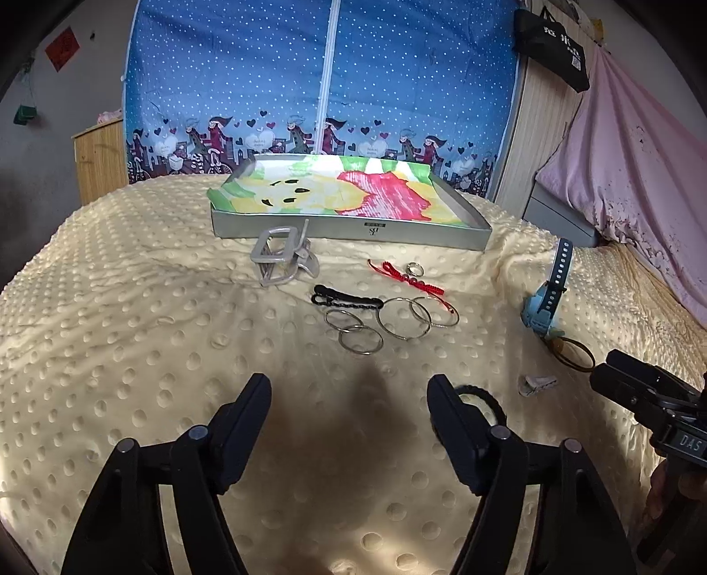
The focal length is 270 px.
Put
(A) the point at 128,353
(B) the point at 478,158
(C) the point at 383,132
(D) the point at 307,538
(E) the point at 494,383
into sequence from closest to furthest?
1. (D) the point at 307,538
2. (A) the point at 128,353
3. (E) the point at 494,383
4. (C) the point at 383,132
5. (B) the point at 478,158

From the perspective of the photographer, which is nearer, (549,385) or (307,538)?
(307,538)

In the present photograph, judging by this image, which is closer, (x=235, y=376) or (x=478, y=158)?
(x=235, y=376)

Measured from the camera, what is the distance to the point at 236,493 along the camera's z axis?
0.103 m

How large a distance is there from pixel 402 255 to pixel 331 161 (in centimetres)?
27.0

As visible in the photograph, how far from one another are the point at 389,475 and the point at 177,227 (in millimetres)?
333

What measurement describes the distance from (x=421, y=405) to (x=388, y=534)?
0.080 m

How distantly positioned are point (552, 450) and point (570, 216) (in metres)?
1.273

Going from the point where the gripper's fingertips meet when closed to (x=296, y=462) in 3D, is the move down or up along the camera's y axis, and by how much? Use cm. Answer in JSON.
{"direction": "down", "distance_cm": 4.4}

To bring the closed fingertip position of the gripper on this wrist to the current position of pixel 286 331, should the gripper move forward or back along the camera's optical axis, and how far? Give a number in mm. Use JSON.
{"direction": "forward", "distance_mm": 48}

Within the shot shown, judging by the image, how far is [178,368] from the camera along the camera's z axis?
0.458 ft

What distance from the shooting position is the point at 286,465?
119mm

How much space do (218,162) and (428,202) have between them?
0.754 m

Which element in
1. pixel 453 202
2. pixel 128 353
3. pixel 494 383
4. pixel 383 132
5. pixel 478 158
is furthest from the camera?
pixel 478 158

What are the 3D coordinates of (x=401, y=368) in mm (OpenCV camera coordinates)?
(34, 39, 172)

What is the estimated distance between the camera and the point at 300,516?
10.2cm

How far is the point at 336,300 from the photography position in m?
0.218

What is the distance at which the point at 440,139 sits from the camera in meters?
0.810

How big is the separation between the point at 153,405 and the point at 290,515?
9.7 centimetres

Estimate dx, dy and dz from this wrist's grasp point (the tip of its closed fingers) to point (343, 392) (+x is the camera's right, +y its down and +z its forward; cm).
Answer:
(-0.3, 1.4, 2.3)

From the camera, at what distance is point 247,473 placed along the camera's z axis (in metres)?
0.112

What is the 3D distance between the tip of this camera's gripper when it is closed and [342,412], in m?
0.027

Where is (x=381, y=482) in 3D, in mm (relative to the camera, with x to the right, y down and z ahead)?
(16, 90, 119)

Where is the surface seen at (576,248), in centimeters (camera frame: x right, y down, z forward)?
(59.6, -15.6, 51.4)

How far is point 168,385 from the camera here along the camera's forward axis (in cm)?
13.1

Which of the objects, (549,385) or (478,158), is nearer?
(549,385)

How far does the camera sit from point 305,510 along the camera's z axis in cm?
10.5
